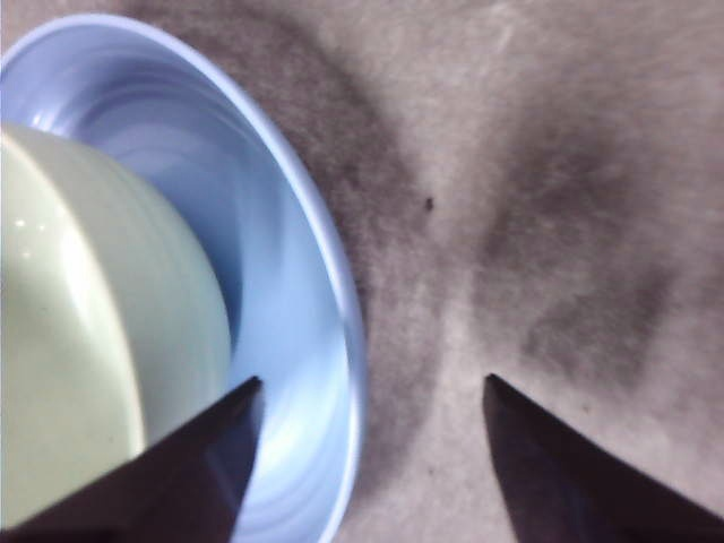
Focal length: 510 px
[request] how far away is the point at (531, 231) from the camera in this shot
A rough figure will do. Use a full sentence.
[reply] The z-distance from the camera to the point at (531, 231) is 5 inches.
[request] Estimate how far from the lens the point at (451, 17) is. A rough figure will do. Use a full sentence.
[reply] From where the picture was taken, the point at (451, 17) is about 5 inches away.
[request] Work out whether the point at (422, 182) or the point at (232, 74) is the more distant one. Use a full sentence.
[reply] In terms of distance to the camera, between the point at (422, 182) and the point at (232, 74) the larger belongs to the point at (232, 74).
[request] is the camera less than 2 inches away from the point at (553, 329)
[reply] No.
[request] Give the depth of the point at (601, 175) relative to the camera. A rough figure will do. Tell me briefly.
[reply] The point at (601, 175) sits 5 inches from the camera.
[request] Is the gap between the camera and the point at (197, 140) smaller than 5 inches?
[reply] No.
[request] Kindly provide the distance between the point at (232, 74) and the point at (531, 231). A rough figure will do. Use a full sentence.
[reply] The distance separating the point at (232, 74) and the point at (531, 231) is roughly 4 inches.
